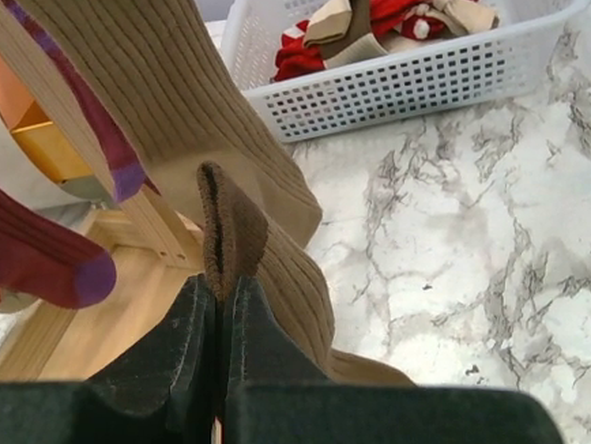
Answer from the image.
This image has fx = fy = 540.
distance from camera to the point at (421, 357), in m? Answer: 0.415
Identify the one closer to the camera: the point at (504, 361) or the point at (381, 68). Answer: point at (504, 361)
Assess if the point at (180, 86) is at a larger distance from the camera than the point at (334, 285). (Y/N) Answer: N
Camera distance of the point at (402, 26), in m? Answer: 0.606
Guess how far the point at (484, 281) is from the lens. (in m) Answer: 0.440
In three-dimensional space, how far apart are the point at (402, 26) and the point at (421, 357), in m? Answer: 0.375
What's the 3D distance the point at (484, 281) to the point at (180, 86), in m? Answer: 0.314
